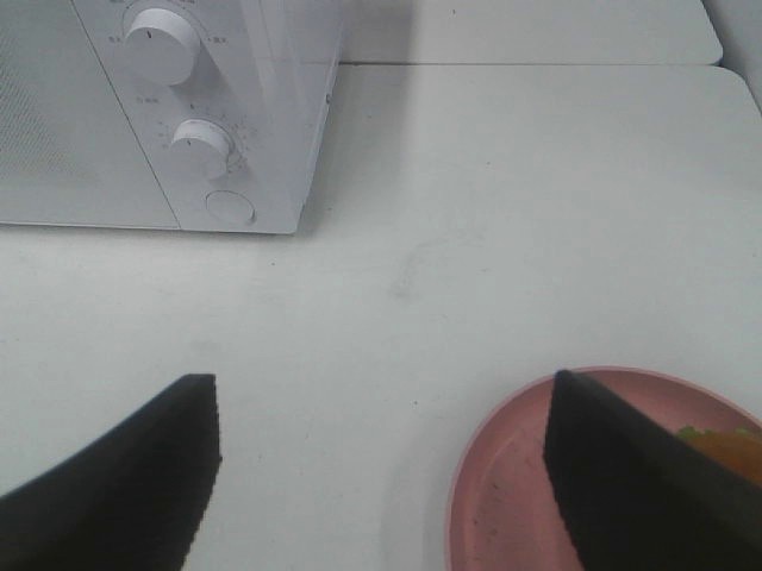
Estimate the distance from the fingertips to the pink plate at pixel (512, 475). About 26.8 cm.
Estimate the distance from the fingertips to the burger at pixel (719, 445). About 23.1 cm.
